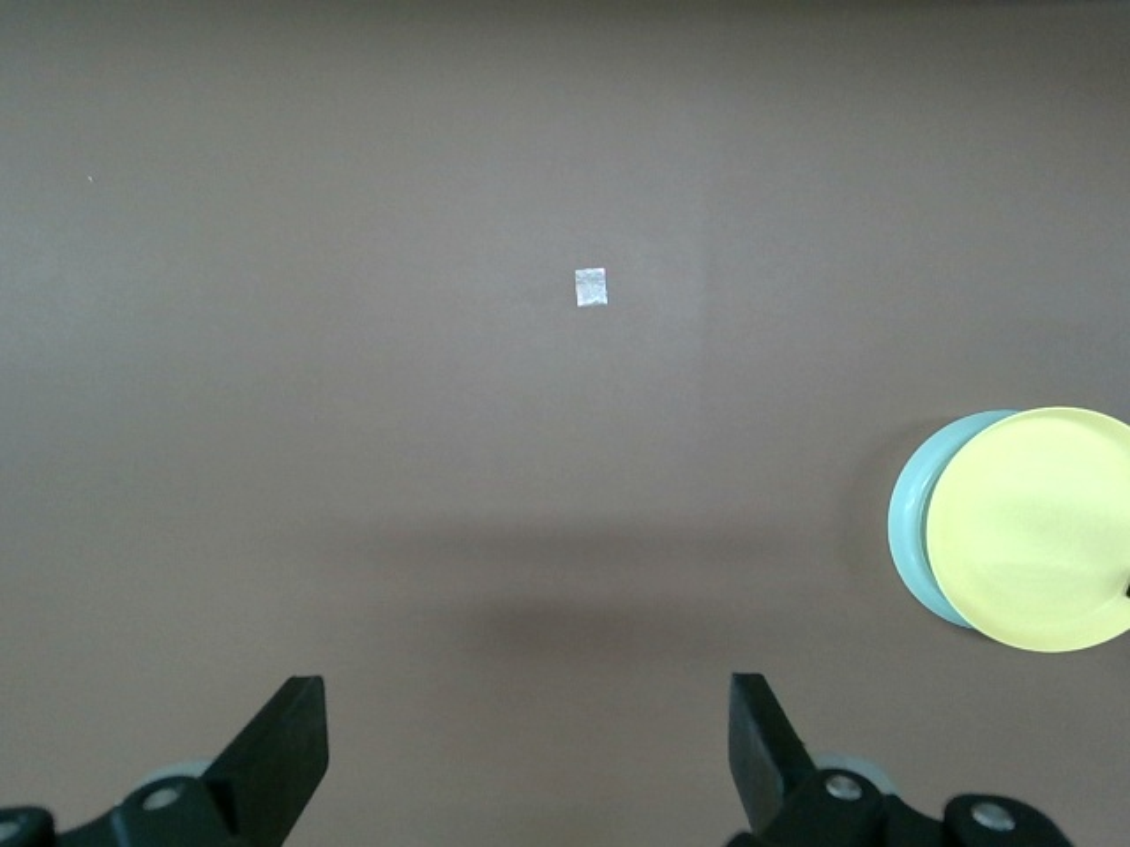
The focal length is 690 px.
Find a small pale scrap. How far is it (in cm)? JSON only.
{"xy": [590, 277], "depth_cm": 54.5}
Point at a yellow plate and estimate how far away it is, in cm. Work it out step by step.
Position in the image: (1030, 503)
Edges: (1027, 412), (1027, 648)
Span in pixels = 648 − 412 = 236 px
True span ≈ 17.9 cm
Distance = focal length × true span ÷ span in pixels = 690 × 17.9 ÷ 236 = 52.3 cm
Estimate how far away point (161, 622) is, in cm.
58.1
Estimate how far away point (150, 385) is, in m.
0.567
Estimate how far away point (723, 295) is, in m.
0.542
